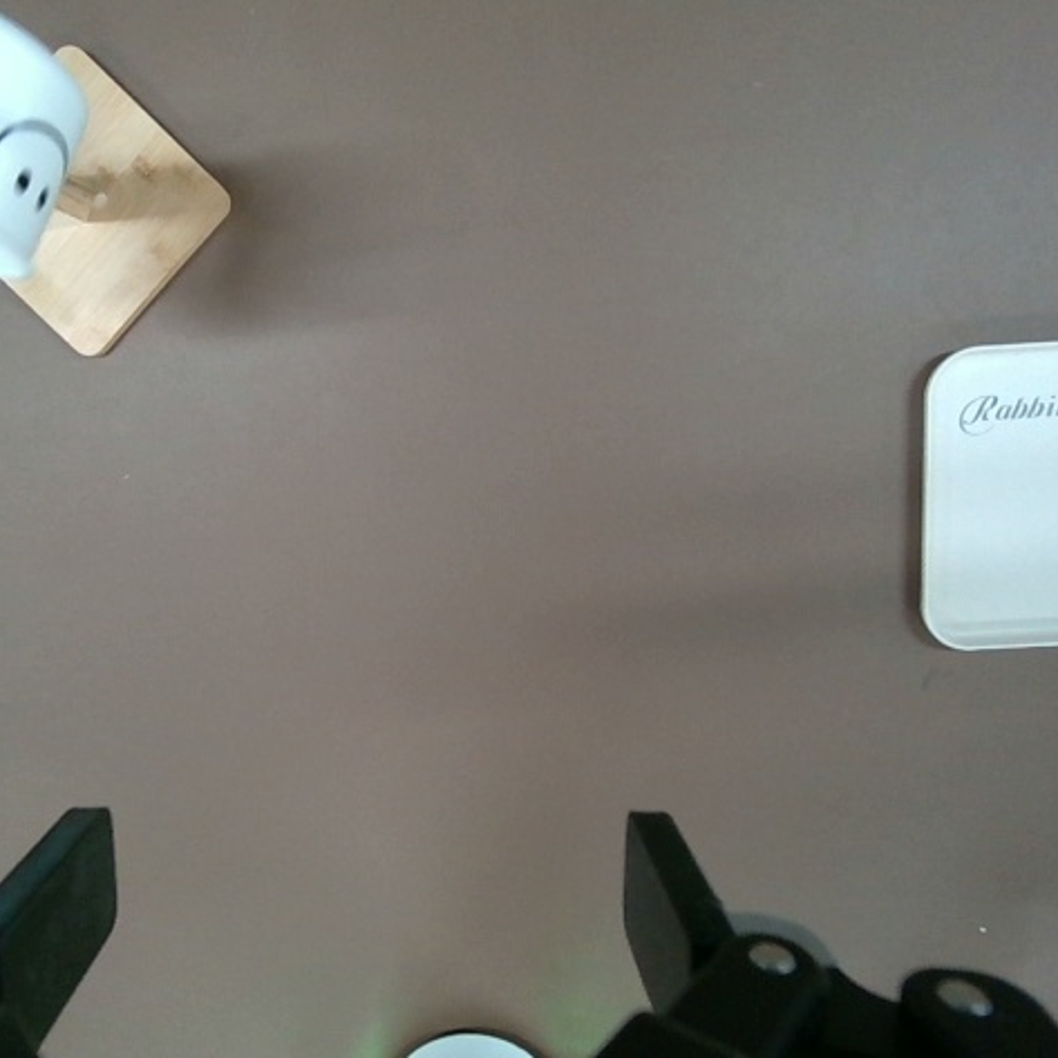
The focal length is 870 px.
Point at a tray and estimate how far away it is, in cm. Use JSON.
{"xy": [1027, 564], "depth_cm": 62.8}
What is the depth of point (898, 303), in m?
0.612
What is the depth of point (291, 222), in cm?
62.4
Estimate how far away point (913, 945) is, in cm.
68.1
